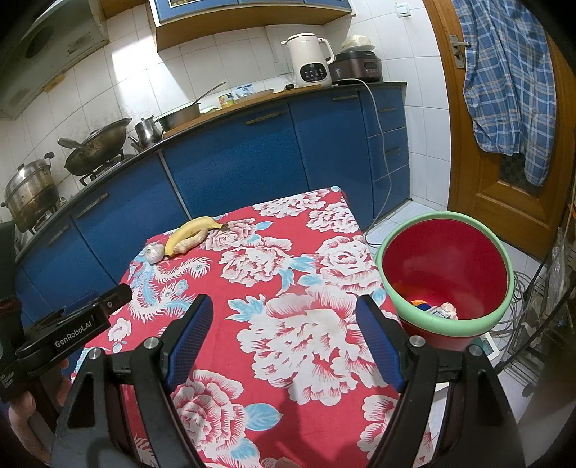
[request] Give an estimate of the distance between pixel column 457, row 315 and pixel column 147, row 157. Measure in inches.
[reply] ~37.1 in
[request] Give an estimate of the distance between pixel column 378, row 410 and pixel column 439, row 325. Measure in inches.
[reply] ~4.8 in
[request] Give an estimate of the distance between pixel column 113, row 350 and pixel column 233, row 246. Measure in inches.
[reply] ~12.4 in
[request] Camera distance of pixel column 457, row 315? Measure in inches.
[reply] ~14.9 in
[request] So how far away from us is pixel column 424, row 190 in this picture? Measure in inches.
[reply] ~47.1 in
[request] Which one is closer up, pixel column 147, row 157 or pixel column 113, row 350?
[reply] pixel column 113, row 350
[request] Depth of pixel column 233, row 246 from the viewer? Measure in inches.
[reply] ~16.7 in
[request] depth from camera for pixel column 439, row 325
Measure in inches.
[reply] ~7.7 in
